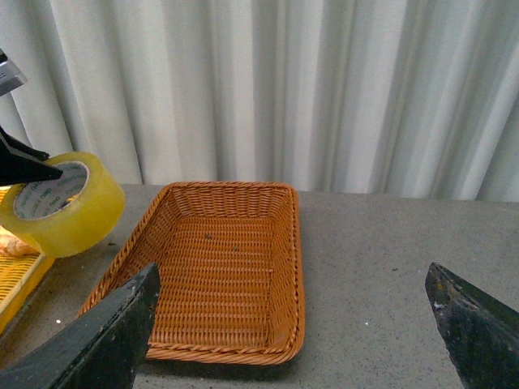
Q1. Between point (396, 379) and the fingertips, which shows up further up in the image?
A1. the fingertips

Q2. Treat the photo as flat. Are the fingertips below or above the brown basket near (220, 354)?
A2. above

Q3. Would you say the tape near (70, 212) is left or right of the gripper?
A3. left

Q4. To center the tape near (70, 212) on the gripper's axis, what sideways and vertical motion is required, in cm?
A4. 19.5 to the left, 10.0 down

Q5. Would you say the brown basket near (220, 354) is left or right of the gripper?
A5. left

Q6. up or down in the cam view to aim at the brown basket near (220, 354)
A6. down

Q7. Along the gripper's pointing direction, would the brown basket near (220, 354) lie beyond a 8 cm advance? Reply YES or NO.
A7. YES

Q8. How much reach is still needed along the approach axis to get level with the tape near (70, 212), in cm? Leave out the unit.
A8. 18.8

